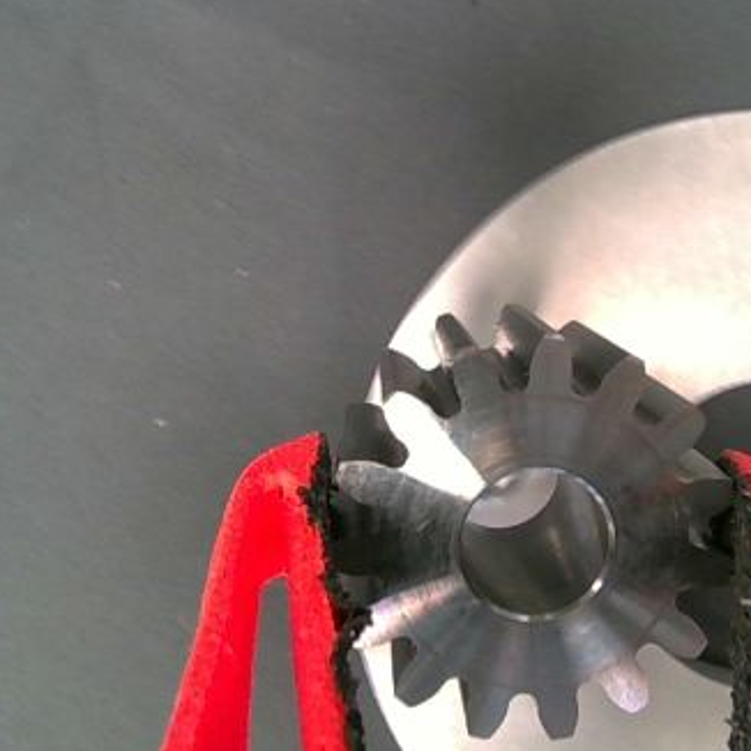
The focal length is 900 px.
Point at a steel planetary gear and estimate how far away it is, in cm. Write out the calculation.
Position in the image: (521, 570)
Edge pixels: (533, 316), (533, 696)
Apparent span = 696 - 316 = 380 px
True span ≈ 3.8 cm
Depth = focal length * true span / apparent span = 900 * 3.8 / 380 = 9.0 cm
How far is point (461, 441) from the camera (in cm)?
8.7
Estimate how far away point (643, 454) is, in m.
0.09
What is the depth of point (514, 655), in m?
0.09
